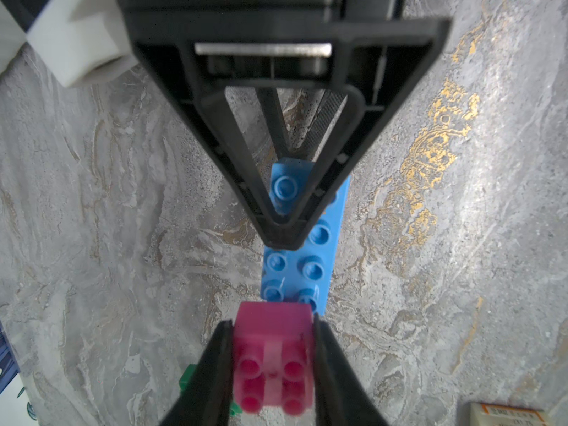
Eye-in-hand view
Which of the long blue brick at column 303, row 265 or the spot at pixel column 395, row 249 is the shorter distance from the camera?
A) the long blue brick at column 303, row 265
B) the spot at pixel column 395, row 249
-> A
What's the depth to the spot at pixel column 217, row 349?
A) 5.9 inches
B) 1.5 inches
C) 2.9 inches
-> C
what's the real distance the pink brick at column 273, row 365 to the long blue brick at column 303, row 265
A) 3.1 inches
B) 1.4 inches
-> B
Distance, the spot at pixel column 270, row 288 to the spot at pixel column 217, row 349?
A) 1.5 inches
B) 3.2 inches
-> A
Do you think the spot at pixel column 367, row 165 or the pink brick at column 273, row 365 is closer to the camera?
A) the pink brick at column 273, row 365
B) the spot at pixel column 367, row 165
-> A
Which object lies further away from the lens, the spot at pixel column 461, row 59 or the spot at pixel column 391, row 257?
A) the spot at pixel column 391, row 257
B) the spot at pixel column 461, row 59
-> A
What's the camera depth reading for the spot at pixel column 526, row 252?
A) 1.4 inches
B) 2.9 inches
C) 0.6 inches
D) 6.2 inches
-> D
